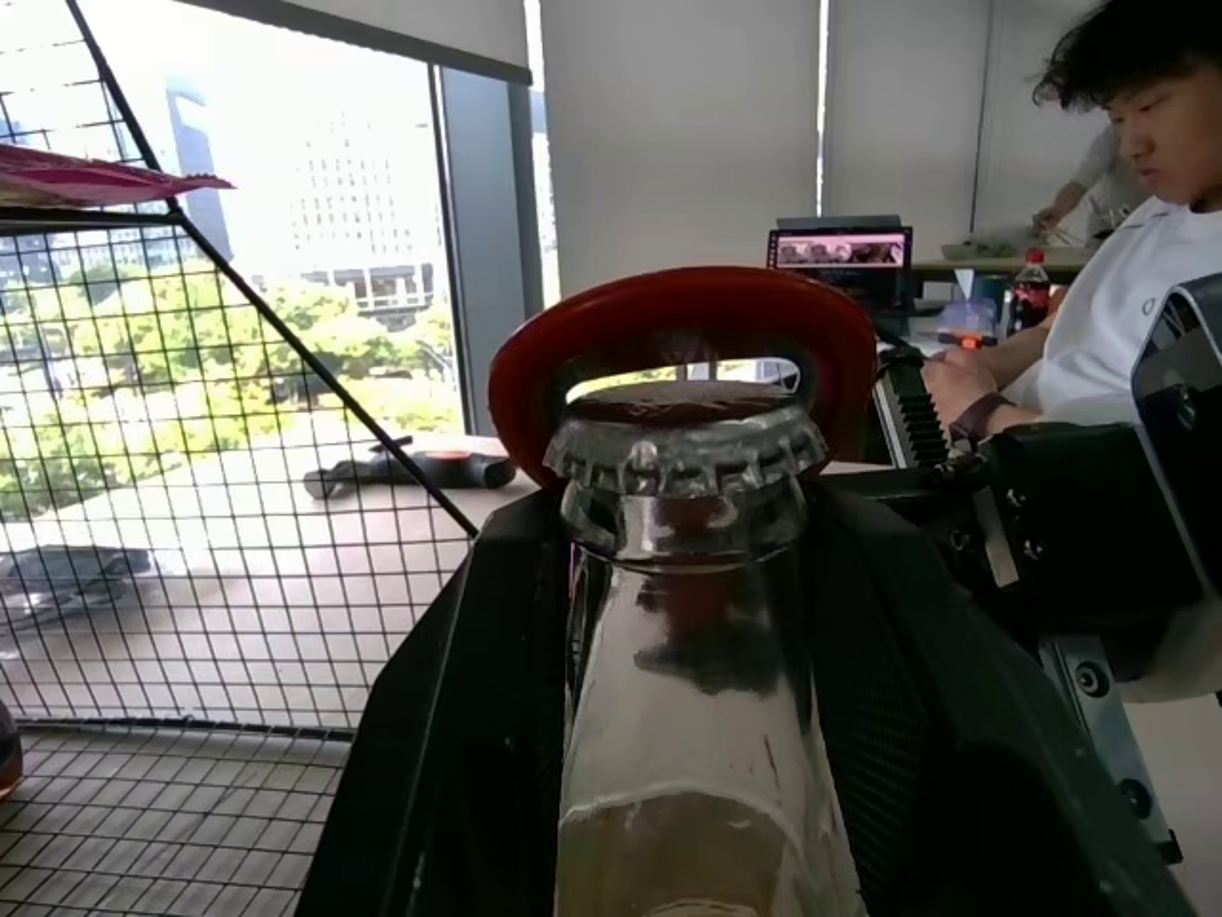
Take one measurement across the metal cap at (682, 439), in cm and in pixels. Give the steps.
Actual size ≈ 3.0 cm
Edges: (552, 439), (823, 439)
Size in pixels = 823 − 552 = 271 px
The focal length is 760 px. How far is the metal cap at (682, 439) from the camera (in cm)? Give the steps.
Distance from the camera = focal length × actual size ÷ size in pixels = 760 × 3.0 ÷ 271 = 8.4 cm
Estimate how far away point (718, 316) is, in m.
0.08
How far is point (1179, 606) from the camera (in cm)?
13.5
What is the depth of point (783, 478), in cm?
8.2
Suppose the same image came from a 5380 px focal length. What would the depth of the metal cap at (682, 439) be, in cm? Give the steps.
Distance from the camera = focal length × actual size ÷ size in pixels = 5380 × 3.0 ÷ 271 = 59.6 cm
